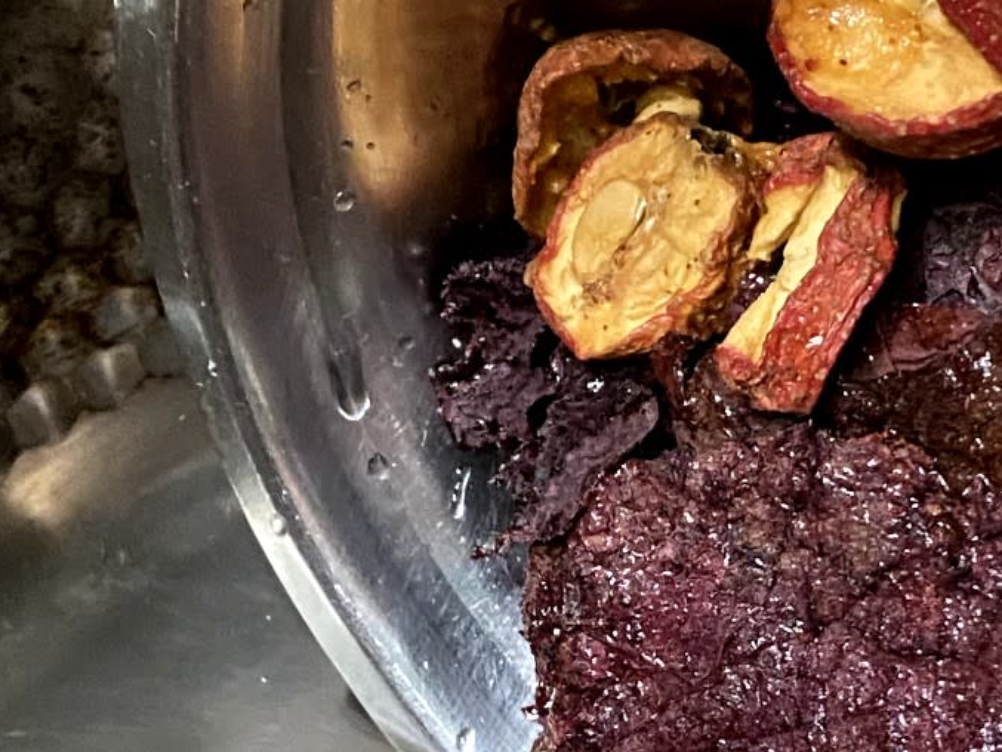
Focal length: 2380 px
Jaw opening for the dried fruit slice with seed at 811,270?
=> 1.0 cm
Whats the length of the dried fruit slice with seed at 811,270
=> 2.0 cm
Could you estimate how far the dried fruit slice with seed at 811,270 is from the camera?
=> 17.7 cm
